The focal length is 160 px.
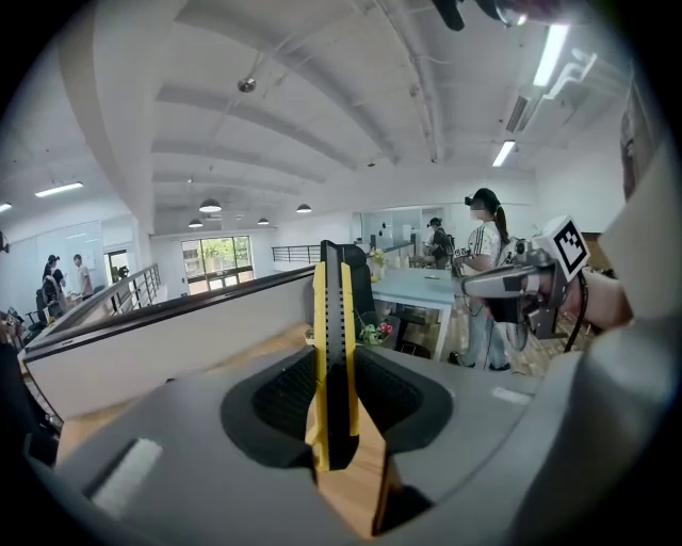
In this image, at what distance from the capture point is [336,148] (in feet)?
13.013

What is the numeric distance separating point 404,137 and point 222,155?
4589 millimetres

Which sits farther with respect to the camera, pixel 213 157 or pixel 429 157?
pixel 429 157

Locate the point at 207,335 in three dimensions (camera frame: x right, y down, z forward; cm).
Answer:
(-50.6, 24.8, 49.4)

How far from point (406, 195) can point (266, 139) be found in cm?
444.6

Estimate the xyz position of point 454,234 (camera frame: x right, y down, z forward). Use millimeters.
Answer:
(3744, -1203, 4477)

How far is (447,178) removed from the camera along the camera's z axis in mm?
4002

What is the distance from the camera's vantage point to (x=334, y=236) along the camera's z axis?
20.992ft

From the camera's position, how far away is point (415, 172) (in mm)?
4468

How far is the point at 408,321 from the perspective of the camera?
105.0 centimetres

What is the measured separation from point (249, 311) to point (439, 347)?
1.346 m

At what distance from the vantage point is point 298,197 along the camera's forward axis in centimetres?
695.5

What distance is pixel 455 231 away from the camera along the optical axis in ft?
14.554

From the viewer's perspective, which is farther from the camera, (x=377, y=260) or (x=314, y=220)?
(x=314, y=220)

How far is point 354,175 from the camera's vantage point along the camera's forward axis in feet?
18.204

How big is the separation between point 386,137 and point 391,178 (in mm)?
1819

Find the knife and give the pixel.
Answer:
(333, 342)

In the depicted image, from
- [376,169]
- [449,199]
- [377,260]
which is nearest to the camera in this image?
[377,260]
